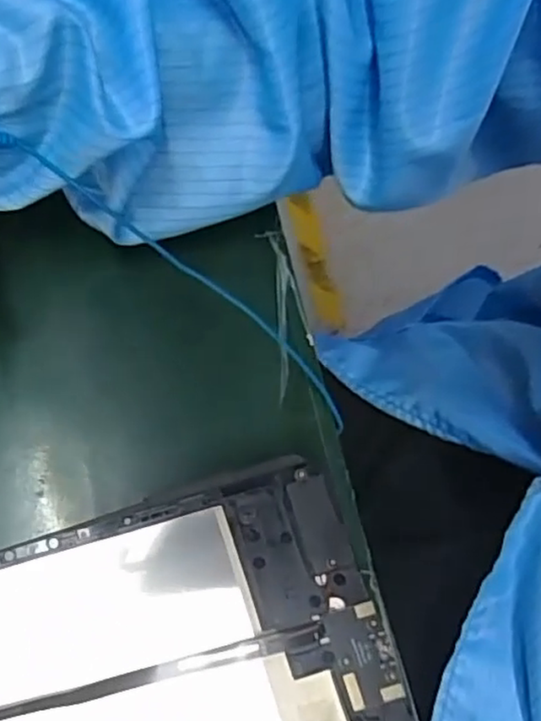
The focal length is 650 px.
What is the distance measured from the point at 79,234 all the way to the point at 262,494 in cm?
14.7

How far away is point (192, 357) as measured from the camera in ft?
1.02

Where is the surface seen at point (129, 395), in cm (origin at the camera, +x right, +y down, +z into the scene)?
(-6.9, 1.8, 30.3)

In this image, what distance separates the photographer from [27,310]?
0.29m

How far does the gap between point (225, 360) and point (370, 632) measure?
0.443 feet

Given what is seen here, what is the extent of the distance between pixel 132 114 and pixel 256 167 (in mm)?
64

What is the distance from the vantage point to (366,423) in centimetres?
50.5

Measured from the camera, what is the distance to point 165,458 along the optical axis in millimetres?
298

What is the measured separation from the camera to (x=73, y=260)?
0.30 metres

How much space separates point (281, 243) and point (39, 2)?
0.14m

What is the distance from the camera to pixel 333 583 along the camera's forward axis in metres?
0.25

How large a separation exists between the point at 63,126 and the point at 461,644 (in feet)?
1.09

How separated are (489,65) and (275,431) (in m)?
0.16

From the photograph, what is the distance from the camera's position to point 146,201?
11.32 inches

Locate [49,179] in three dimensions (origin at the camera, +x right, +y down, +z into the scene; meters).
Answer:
(-0.088, -0.069, 0.252)

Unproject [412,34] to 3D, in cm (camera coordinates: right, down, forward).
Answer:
(4.5, -11.4, 27.4)

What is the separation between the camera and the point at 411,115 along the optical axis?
28.9cm

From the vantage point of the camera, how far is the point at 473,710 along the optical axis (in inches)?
14.94
